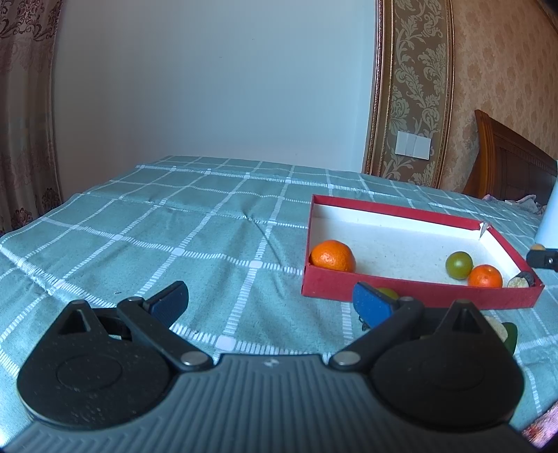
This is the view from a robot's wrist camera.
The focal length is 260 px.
distance from camera to the green fruit at (460, 261)? Reply in plain English. Looking through the camera, the green fruit at (460, 261) is about 0.240 meters away.
To grasp the orange at (332, 253), what opening width is needed? Reply in plain English. The breadth of the orange at (332, 253) is about 0.026 meters.
What would the orange at (332, 253) measure tip to tip? Reply in plain English. The span of the orange at (332, 253) along its longest direction is 0.038 meters.
Estimate the distance between the camera and the red box. Reply in plain English. The distance between the camera and the red box comes out to 0.311 meters.
